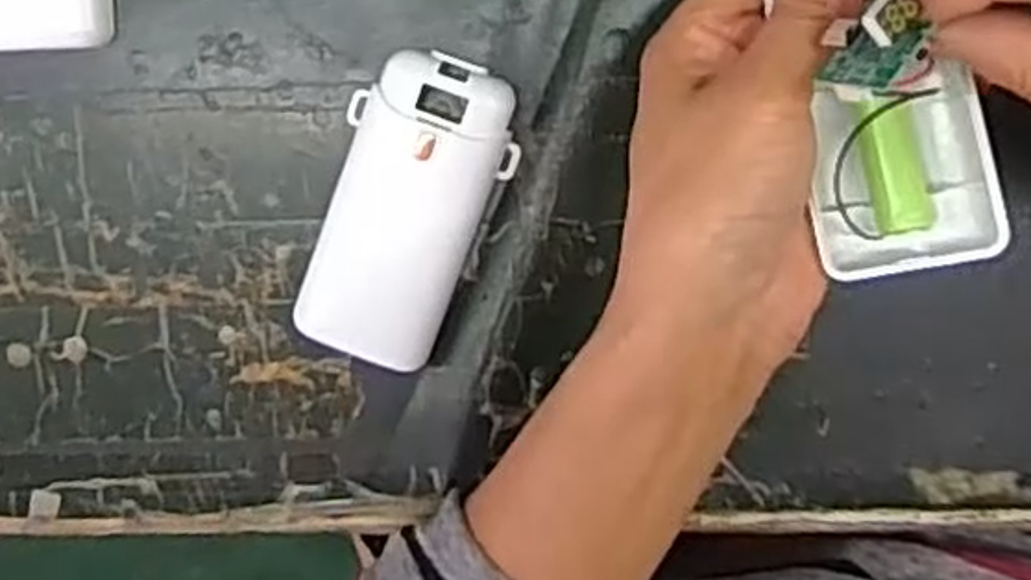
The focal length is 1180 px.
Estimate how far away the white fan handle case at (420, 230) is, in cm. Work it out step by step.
Edges: (461, 58), (349, 357)
True span ≈ 9.6 cm
Apparent span = sqrt((461 - 349)^2 + (357 - 58)^2) = 319 px
Distance from the camera = focal length * true span / apparent span = 1180 * 9.6 / 319 = 35.5 cm
